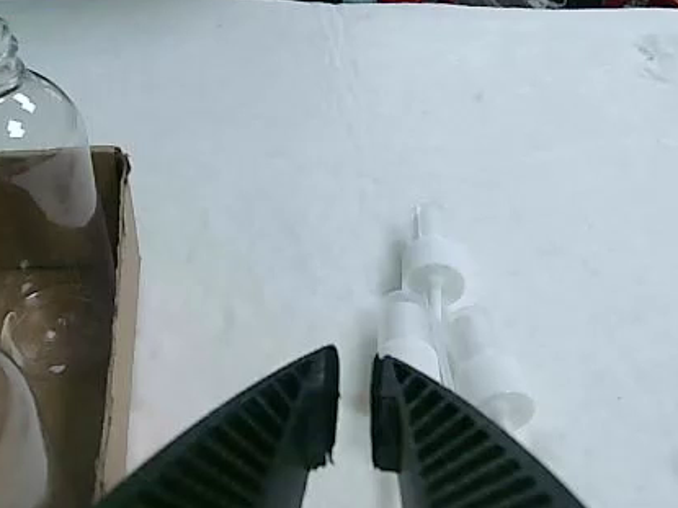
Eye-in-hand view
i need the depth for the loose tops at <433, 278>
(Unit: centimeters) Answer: ~27.8 cm
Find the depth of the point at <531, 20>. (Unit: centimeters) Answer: ~47.1 cm
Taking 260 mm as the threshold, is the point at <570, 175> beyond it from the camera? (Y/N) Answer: Y
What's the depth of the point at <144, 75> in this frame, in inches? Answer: ~15.3 in
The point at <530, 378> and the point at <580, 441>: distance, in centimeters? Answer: ~2.9 cm
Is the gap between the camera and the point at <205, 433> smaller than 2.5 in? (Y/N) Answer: N
